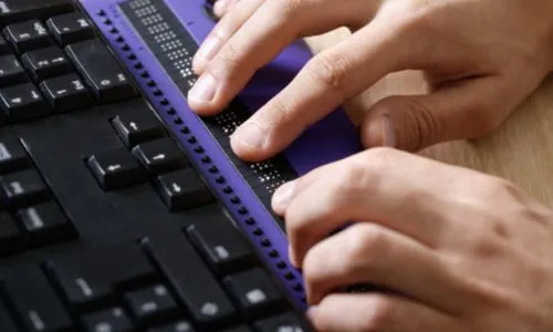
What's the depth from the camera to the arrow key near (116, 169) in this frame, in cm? 42.4 centimetres.
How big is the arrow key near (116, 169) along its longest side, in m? 0.018 metres.
